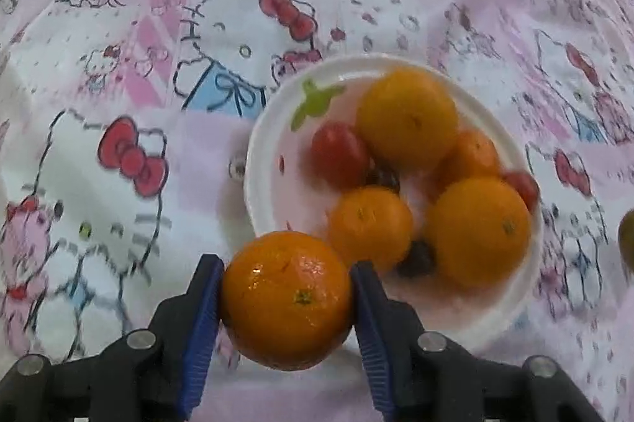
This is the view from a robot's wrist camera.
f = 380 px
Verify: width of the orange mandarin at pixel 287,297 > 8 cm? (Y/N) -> N.
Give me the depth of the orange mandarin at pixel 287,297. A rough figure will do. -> 10 cm.
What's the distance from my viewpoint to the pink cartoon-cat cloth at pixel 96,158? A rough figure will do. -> 18 cm.
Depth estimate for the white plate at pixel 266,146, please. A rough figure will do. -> 21 cm.
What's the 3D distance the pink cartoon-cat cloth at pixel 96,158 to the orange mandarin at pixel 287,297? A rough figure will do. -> 14 cm.
